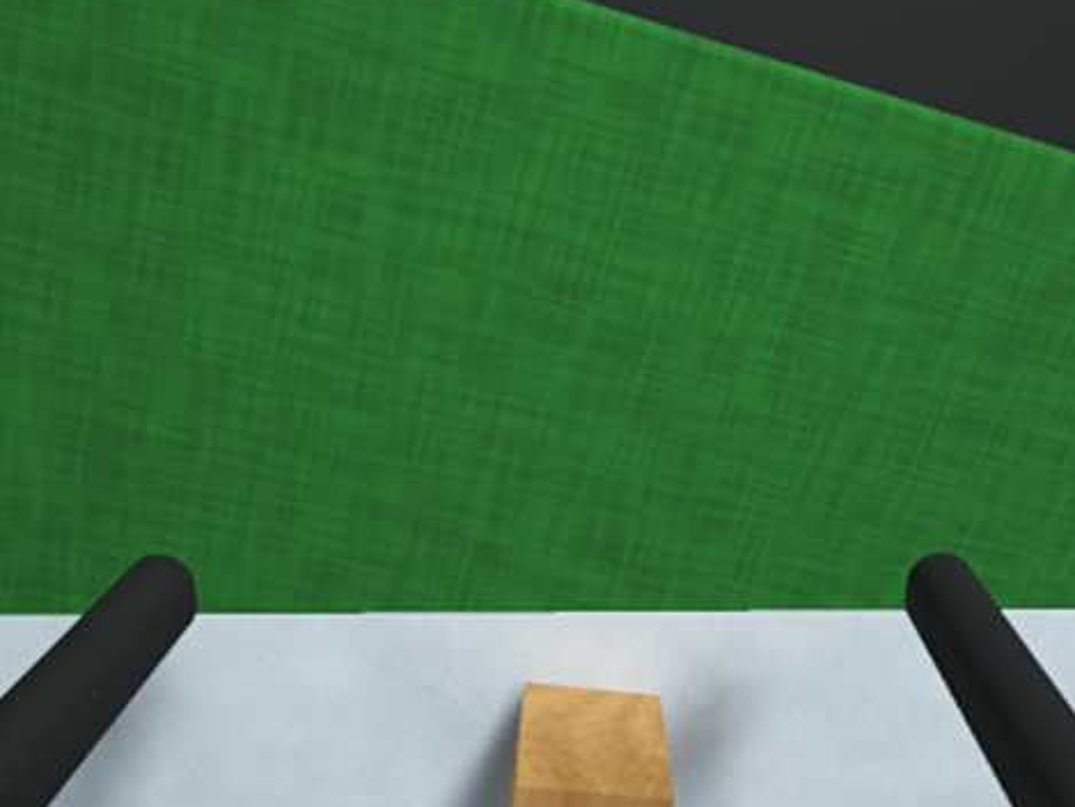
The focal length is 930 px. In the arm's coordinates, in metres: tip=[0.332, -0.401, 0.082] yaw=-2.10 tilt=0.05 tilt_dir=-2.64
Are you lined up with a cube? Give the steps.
Cube: pixel (587, 789)
Spot straight below the gripper: (557, 478)
Offset right in the picture ≈ 0.006 m
Offset up in the picture ≈ -0.048 m
Picture right, in the arm's axes = (cos(yaw), sin(yaw)) = (cos(-2.10), sin(-2.10)) = (-0.505, -0.863)
Picture up, in the arm's axes = (-sin(yaw), cos(yaw)) = (0.863, -0.505)
Move = offset right * picture right + offset up * picture up = 0.006 * (-0.505, -0.863) + (-0.048) * (0.863, -0.505) = (-0.044, 0.019) m
Target = tip + move = (0.332, -0.401) + (-0.044, 0.019) = (0.288, -0.382) m
Length of the move = sqrt((-0.044)^2 + 0.019^2) = 0.048 m
Lined up (within 0.02 m)? 0.048 >= 0.02, so no
